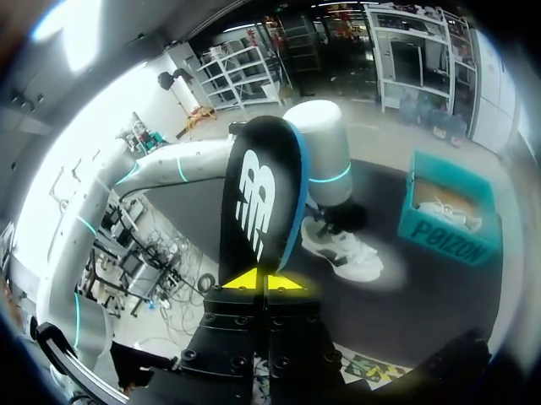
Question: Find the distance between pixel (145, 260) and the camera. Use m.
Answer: 1.544

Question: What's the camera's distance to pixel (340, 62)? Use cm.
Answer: 328.0

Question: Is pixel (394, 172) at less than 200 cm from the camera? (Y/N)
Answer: Y

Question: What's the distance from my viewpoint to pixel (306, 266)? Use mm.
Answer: 545

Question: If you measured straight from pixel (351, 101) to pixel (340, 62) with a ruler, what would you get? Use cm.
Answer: 209.1

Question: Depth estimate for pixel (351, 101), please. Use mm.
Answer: 2542

